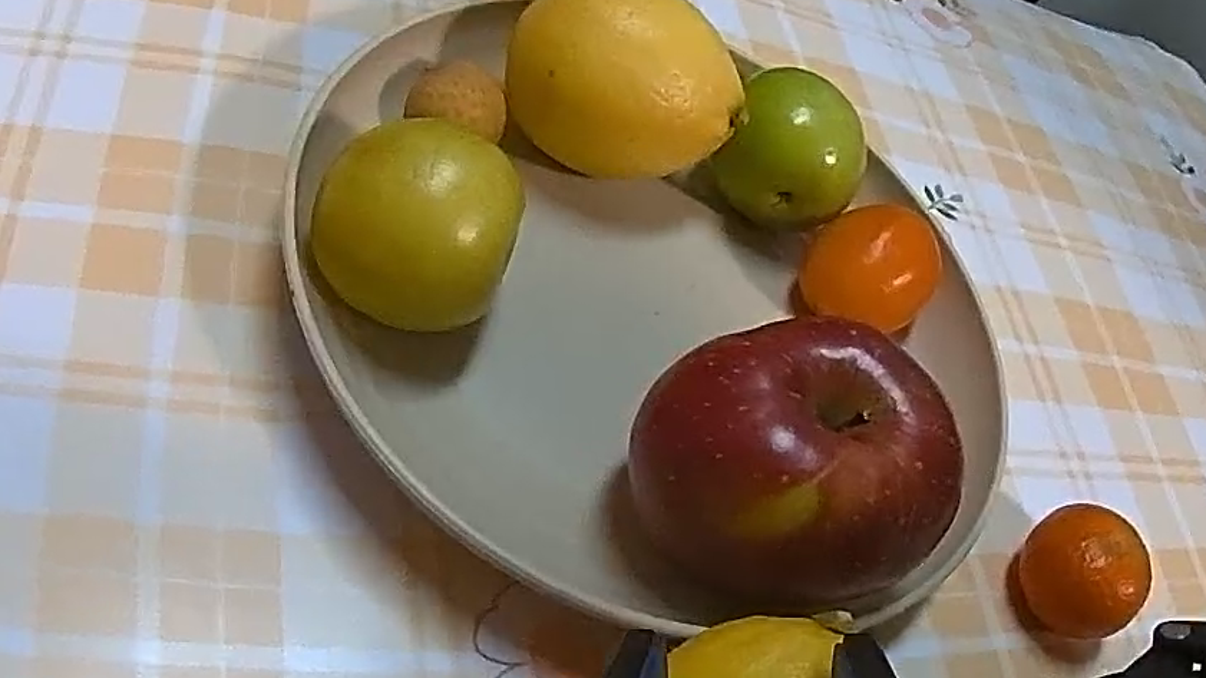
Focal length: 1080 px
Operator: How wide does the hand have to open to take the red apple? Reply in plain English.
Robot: 6.9 centimetres
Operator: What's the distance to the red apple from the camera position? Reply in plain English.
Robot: The red apple sits about 20.0 centimetres away.
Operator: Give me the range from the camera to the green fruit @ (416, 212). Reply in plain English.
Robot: It's about 20.8 centimetres away.
